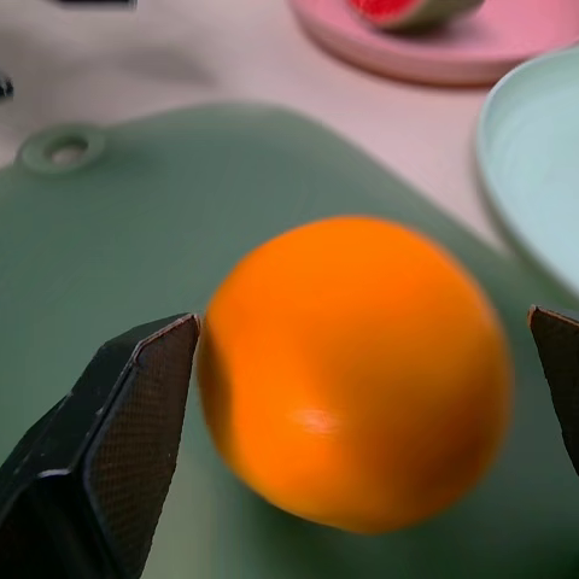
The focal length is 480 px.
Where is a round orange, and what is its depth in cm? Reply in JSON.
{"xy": [352, 368], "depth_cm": 8.8}
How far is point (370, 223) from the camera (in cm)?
11.1
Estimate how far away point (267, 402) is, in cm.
8.9
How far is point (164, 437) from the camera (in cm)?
7.9
